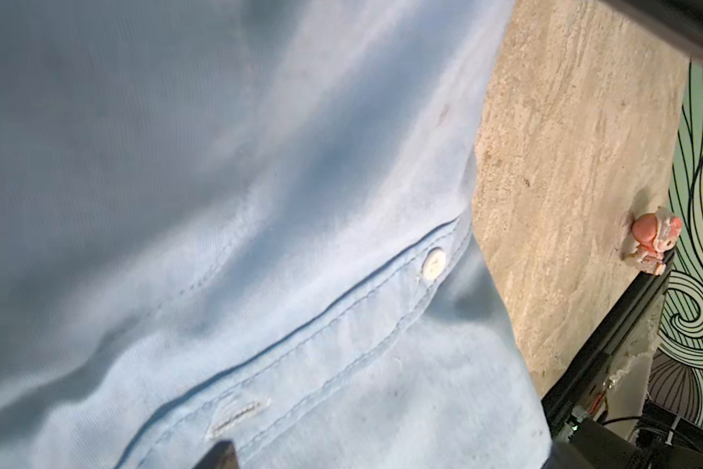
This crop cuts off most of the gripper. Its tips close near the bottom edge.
(1) What's the fingertip-to-target distance if the target is the pale button?
Solution: 80 mm
